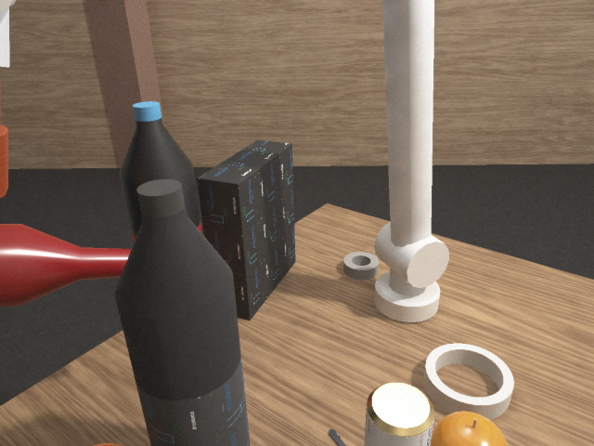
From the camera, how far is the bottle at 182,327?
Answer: About 0.330 m.
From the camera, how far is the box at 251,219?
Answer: About 0.637 m.
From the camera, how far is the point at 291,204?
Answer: About 0.763 m.
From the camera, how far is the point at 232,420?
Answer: About 0.396 m.
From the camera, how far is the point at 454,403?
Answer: About 0.522 m.
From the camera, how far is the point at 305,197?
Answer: About 2.614 m.
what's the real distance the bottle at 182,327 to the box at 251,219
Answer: About 0.318 m.
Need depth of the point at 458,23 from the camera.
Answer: About 2.631 m.
